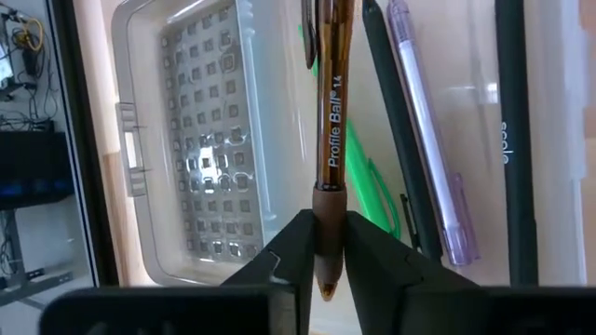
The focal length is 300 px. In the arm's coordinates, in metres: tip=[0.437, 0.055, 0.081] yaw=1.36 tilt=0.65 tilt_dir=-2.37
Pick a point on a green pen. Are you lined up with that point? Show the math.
Green pen: at (378, 190)
Spot straight below the gripper: (372, 207)
Error right in the picture ≈ 0.001 m
Error up in the picture ≈ 0.008 m
Picture right, in the arm's axes = (cos(yaw), sin(yaw)) = (cos(1.36), sin(1.36)) = (0.209, 0.978)
Picture up, in the arm's axes = (-sin(yaw), cos(yaw)) = (-0.978, 0.209)
Move = error right × picture right + error up × picture up = 0.001 × (0.209, 0.978) + 0.008 × (-0.978, 0.209) = (-0.008, 0.003) m
New position = tip + move = (0.437, 0.055) + (-0.008, 0.003) = (0.429, 0.058) m
Length of the move = √((-0.008)² + 0.003²) = 0.009 m
Lined up (within 0.02 m)? 0.009 < 0.02, so yes
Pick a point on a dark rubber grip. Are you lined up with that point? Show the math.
Dark rubber grip: at (328, 201)
Spot straight below the gripper: (372, 207)
Error right in the picture ≈ 0.007 m (as if seen from straight overhead; perspective puts the point's pixel left of the landing spot)
Error up in the picture ≈ 0.010 m
Picture right, in the arm's axes = (cos(yaw), sin(yaw)) = (cos(1.36), sin(1.36)) = (0.209, 0.978)
Picture up, in the arm's axes = (-sin(yaw), cos(yaw)) = (-0.978, 0.209)
Move = error right × picture right + error up × picture up = 0.007 × (0.209, 0.978) + 0.010 × (-0.978, 0.209) = (-0.008, 0.009) m
New position = tip + move = (0.437, 0.055) + (-0.008, 0.009) = (0.429, 0.064) m
Length of the move = √((-0.008)² + 0.009²) = 0.012 m
Lined up (within 0.02 m)? 0.012 < 0.02, so yes
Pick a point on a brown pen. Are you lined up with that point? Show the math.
Brown pen: at (332, 93)
Spot straight below the gripper: (372, 207)
Error right in the picture ≈ 0.012 m (as if seen from straight overhead; perspective puts the point's pixel left of the landing spot)
Error up in the picture ≈ 0.041 m
Picture right, in the arm's axes = (cos(yaw), sin(yaw)) = (cos(1.36), sin(1.36)) = (0.209, 0.978)
Picture up, in the arm's axes = (-sin(yaw), cos(yaw)) = (-0.978, 0.209)
Move = error right × picture right + error up × picture up = 0.012 × (0.209, 0.978) + 0.041 × (-0.978, 0.209) = (-0.038, 0.020) m
New position = tip + move = (0.437, 0.055) + (-0.038, 0.020) = (0.399, 0.075) m
Length of the move = √((-0.038)² + 0.020²) = 0.043 m
Lined up (within 0.02 m)? 0.043 ≥ 0.02, so no
